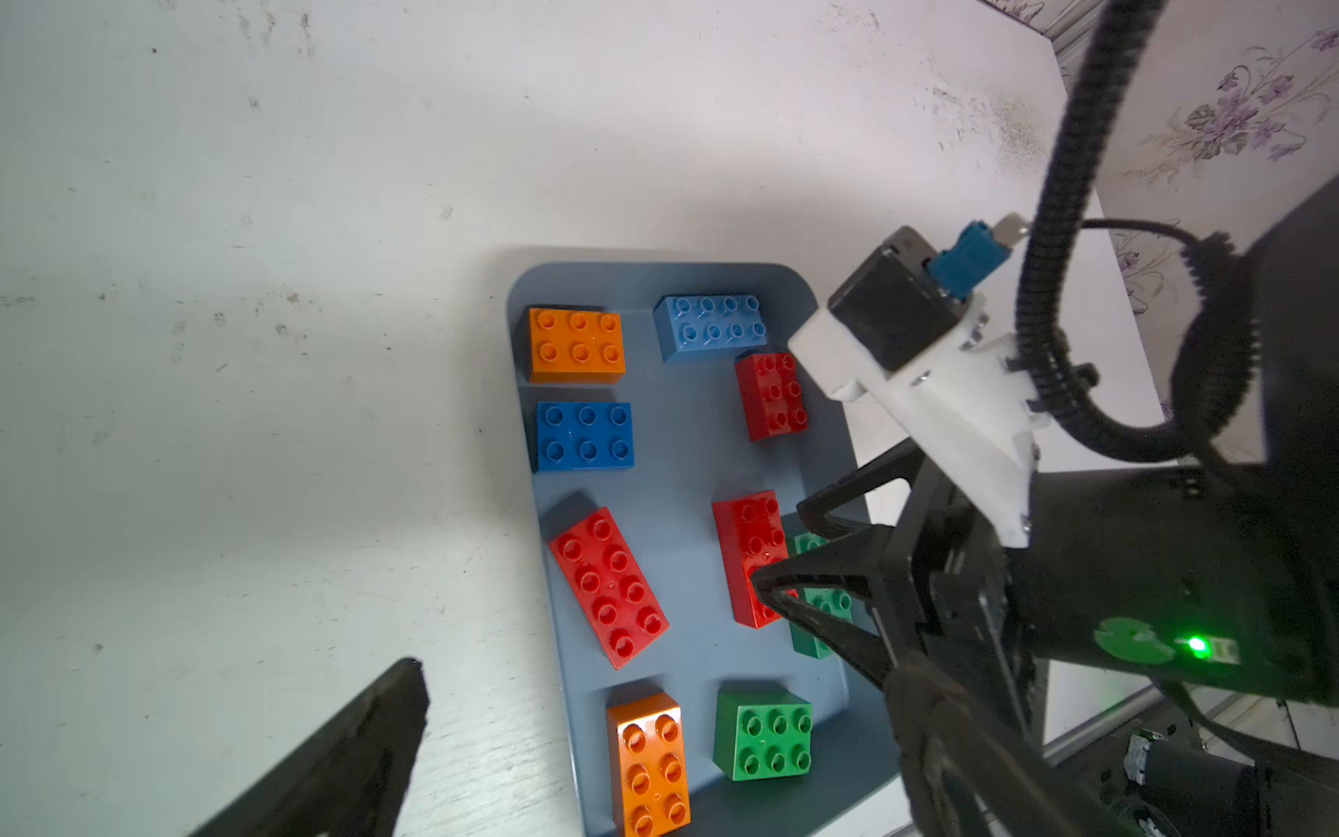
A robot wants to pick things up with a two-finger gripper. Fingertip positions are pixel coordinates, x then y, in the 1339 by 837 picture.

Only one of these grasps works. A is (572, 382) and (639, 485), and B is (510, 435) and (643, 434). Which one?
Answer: B

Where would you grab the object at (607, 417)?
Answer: [[502, 444], [649, 439]]

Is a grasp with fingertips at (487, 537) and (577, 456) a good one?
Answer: No

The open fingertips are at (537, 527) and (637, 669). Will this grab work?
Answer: Yes

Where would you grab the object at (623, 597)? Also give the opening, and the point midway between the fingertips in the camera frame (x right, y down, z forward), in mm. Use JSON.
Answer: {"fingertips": [[556, 619], [646, 552]], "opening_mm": 54, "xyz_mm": [-30, 81, 237]}

